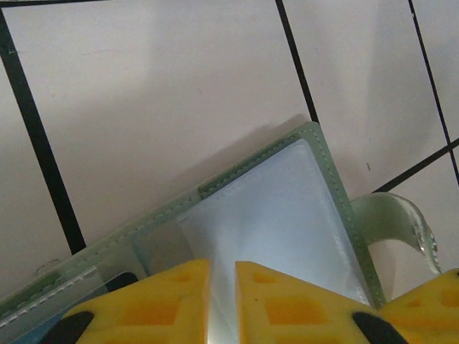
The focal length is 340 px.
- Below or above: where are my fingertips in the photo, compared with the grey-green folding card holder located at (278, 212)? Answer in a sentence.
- The fingertips appear below the grey-green folding card holder located at (278, 212) in the photo.
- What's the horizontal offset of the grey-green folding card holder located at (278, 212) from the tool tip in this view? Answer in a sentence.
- Relative to the jaws, the side-to-side position of the grey-green folding card holder is 19 millimeters to the right.
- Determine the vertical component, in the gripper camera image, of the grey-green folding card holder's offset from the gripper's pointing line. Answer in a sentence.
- In the wrist camera image, the vertical offset of the grey-green folding card holder from the gripper's pointing line is 4 millimeters up.
